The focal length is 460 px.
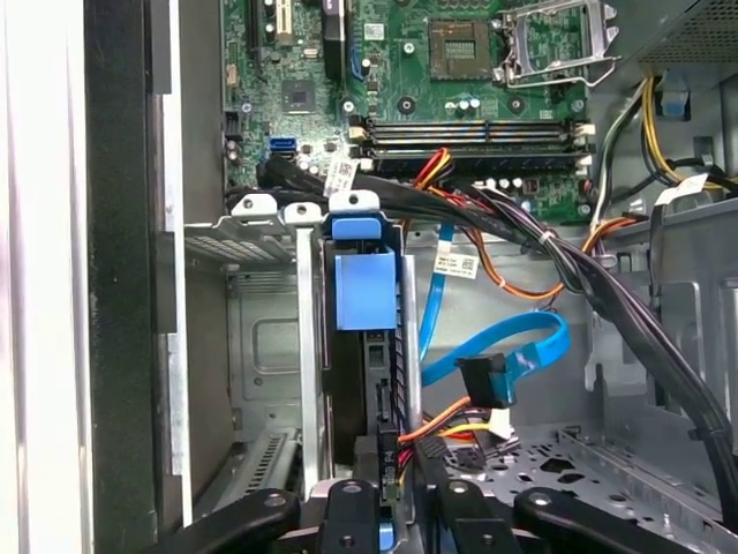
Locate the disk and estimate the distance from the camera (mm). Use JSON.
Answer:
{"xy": [362, 290], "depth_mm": 158}

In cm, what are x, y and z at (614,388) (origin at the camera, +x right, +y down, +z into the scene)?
(14.4, 6.2, 26.4)

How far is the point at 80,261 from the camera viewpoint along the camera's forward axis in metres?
0.308

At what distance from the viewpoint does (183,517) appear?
0.471ft

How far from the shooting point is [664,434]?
0.819 feet

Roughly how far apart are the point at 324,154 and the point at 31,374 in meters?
0.245

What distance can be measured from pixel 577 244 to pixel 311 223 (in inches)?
8.81

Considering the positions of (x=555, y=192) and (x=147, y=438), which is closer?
(x=147, y=438)

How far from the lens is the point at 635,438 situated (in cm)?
27.5

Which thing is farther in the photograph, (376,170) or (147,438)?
(376,170)

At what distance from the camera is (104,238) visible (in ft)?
0.449

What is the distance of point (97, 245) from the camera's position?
13.6 centimetres

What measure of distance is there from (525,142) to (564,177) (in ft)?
0.126

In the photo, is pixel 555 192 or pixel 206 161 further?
pixel 555 192

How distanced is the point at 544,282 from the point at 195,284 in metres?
0.227

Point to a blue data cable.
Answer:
[520,353]

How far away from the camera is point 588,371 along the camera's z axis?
264 millimetres

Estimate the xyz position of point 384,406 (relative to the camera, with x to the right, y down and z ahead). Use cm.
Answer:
(0.7, 4.4, 16.3)

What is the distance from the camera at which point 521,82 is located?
1.013 feet

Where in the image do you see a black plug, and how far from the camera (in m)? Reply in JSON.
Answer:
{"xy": [389, 449], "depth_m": 0.158}
